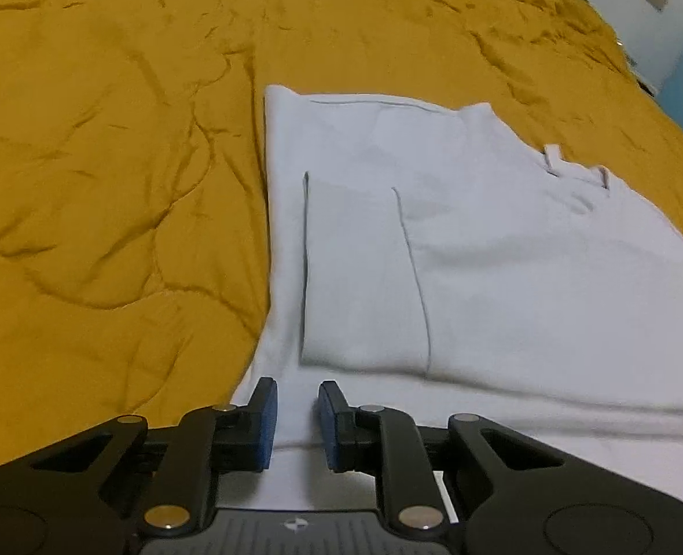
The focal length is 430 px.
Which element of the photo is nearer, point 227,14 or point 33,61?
point 33,61

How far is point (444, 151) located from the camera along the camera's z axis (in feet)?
0.96

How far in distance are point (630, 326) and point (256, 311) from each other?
23.4 cm

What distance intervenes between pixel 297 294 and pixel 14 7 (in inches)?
18.20

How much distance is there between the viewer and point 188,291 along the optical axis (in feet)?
0.60

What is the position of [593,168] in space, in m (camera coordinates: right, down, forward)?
(0.268, -0.115, 0.388)

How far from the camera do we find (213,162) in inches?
9.29

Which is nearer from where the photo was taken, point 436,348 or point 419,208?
point 436,348

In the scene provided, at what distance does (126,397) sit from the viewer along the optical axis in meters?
0.14

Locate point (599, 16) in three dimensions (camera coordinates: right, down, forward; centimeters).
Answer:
(99.3, -96.3, 116.7)

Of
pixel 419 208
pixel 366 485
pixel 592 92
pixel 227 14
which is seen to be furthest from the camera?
pixel 592 92

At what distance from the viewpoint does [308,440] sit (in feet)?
0.47

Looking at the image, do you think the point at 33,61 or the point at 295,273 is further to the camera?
the point at 33,61

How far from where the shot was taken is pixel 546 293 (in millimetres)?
232

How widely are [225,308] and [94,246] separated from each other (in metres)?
0.07

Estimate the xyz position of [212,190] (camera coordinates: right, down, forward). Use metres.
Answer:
(-0.069, -0.048, 0.222)

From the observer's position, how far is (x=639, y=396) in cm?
19.6

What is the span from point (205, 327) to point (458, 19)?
0.68 metres

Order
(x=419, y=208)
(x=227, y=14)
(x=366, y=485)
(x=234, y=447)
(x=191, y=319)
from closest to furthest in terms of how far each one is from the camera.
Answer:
(x=234, y=447), (x=366, y=485), (x=191, y=319), (x=419, y=208), (x=227, y=14)

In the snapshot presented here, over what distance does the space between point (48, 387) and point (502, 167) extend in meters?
0.32

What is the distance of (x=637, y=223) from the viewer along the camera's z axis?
346mm

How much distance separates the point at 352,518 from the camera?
6.1 centimetres

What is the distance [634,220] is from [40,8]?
2.092 ft
